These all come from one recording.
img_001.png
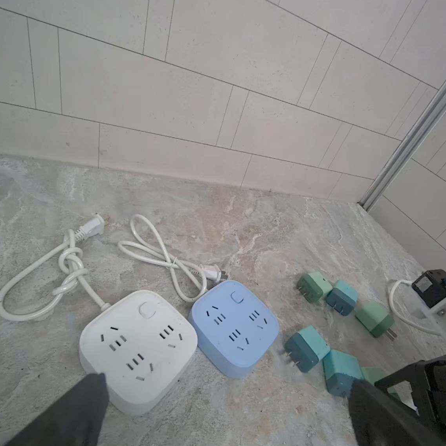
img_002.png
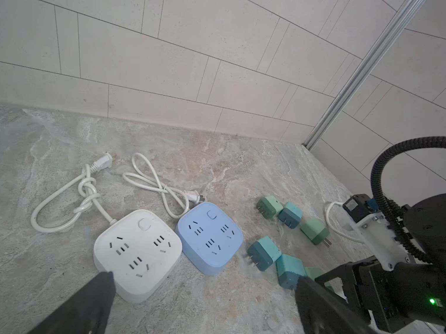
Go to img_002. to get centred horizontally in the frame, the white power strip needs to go right.
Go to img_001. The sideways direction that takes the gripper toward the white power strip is left.
